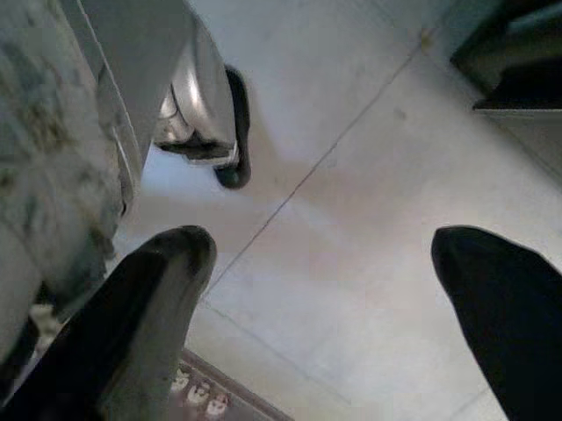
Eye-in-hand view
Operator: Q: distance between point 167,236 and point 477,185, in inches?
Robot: 25.1
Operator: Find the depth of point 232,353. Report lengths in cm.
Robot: 68.9
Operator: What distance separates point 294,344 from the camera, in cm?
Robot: 69.3
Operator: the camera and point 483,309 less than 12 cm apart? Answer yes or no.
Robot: Yes
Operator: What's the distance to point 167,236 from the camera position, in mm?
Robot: 84
